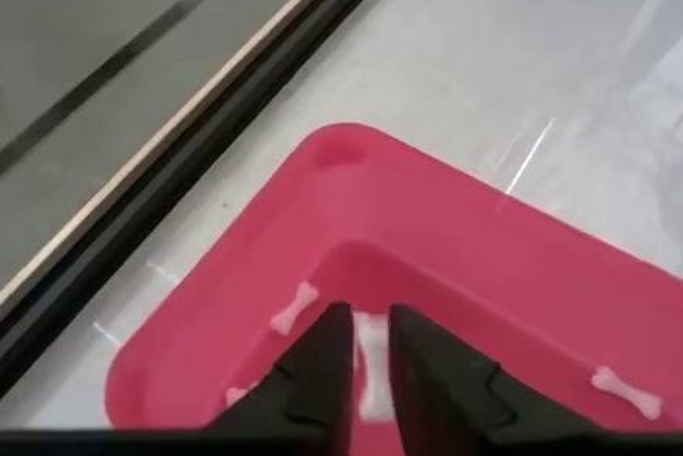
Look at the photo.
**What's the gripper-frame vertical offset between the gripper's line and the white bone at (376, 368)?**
62 mm down

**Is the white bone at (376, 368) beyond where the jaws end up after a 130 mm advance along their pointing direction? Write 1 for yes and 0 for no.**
0

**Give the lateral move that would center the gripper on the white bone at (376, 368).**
10 mm to the right

